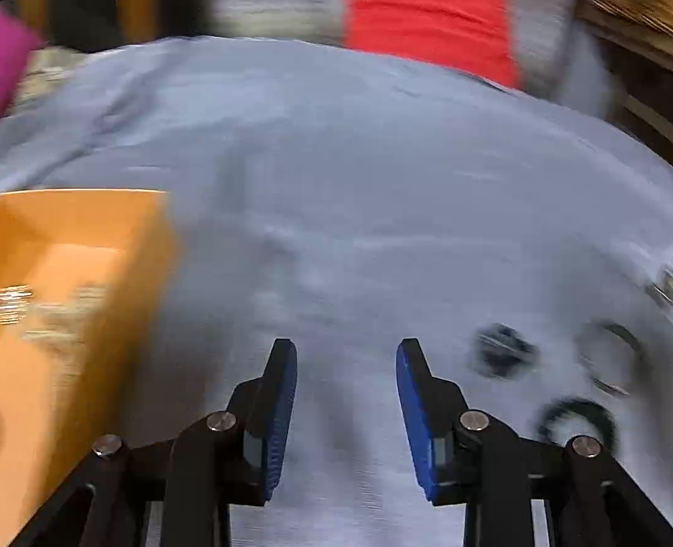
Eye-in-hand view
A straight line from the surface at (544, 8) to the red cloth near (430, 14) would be 36.1 cm long.
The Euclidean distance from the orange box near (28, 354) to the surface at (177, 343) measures 12.2 cm.
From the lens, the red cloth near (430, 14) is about 68.5 cm away.
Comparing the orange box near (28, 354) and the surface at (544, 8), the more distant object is the surface at (544, 8).
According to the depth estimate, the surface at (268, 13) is 81.8 cm from the camera.
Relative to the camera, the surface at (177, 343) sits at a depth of 20.9 cm.
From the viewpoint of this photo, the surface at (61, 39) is 64.3 cm away.
